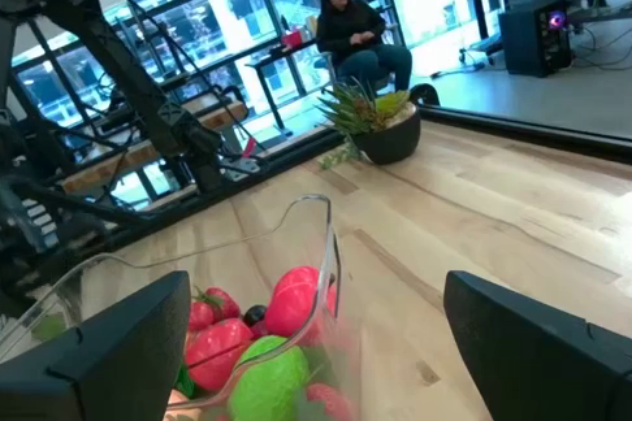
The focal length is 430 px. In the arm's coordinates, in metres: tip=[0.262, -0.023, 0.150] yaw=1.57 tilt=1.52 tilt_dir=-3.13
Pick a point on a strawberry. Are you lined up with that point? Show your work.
Strawberry: pixel (321, 393)
Going straight down, the gripper lands: below the image
Offset right in the image ≈ -0.038 m
Offset up in the image ≈ 0.086 m
Image right, in the arm's axes = (cos(yaw), sin(yaw)) = (cos(1.57), sin(1.57)) = (0.001, 1.000)
Image up, in the arm's axes = (-sin(yaw), cos(yaw)) = (-1.000, 0.001)
Move = offset right · image right + offset up · image up = -0.038 · (0.001, 1.000) + 0.086 · (-1.000, 0.001) = (-0.086, -0.038) m
Target = tip + move = (0.262, -0.023) + (-0.086, -0.038) = (0.176, -0.061) m
Distance to move = √((-0.086)² + (-0.038)²) = 0.094 m
Lined up (within 0.02 m)? 0.094 ≥ 0.02, so no
